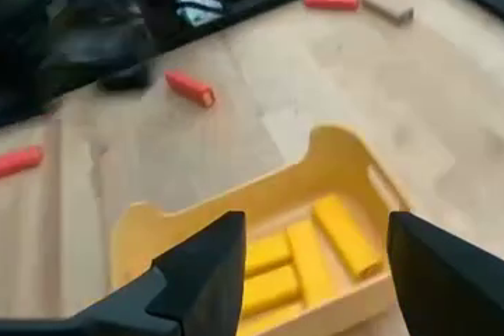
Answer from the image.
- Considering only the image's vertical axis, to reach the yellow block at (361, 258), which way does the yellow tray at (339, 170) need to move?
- Down
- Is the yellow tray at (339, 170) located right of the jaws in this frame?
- Yep
